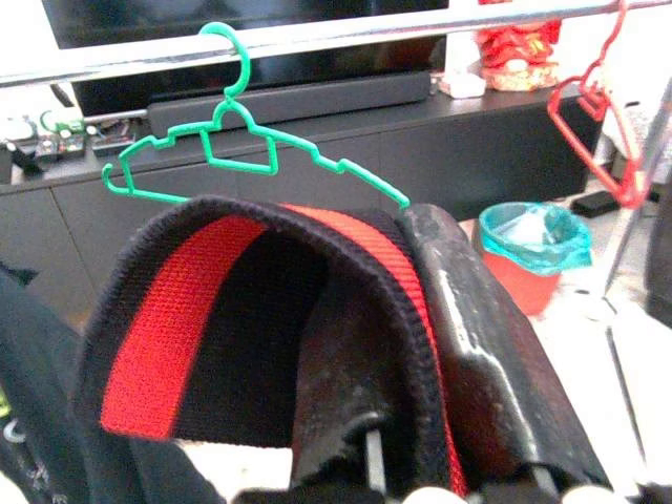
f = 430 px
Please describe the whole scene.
In the foreground, dark gripper fingers hold a black fabric item with red stripes, and dark fabric is visible at the lower left. Above them, a metal rail carries a green hanger and a red hanger. Behind the rail are a long dark low cabinet with a large black screen and a long dark bar, and a bin with a teal plastic liner stands on the pale floor.

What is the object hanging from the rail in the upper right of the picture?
It is a red plastic clothes hanger.

how far away is pixel (x=113, y=56) from the teal-lined orange bin at (x=530, y=247)
Use a full sentence.
Measured point to point, the teal-lined orange bin at (x=530, y=247) and pixel (x=113, y=56) are 39.2 inches apart.

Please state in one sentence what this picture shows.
The picture shows a dark gripper holding a black-and-red fabric item near a metal clothes rail with plastic hangers in an indoor room.

Depth comparison between pixel (x=27, y=141) and pixel (x=506, y=42): which is farther? Use a full sentence.
Between pixel (x=27, y=141) and pixel (x=506, y=42), the one lying at greater depth is pixel (x=506, y=42).

